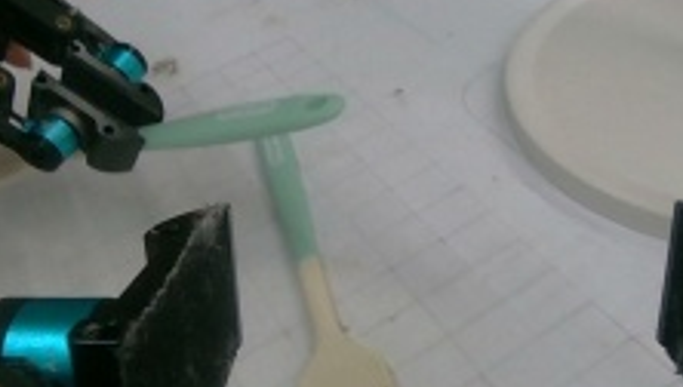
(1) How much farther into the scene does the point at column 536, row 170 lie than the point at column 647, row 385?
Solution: approximately 0.080 m
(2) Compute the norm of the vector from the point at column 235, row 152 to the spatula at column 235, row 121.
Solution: approximately 0.125 m
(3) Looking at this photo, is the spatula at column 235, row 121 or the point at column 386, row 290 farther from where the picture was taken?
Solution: the point at column 386, row 290
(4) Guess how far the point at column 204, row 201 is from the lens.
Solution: approximately 0.314 m
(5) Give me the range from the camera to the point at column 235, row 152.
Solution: approximately 0.338 m
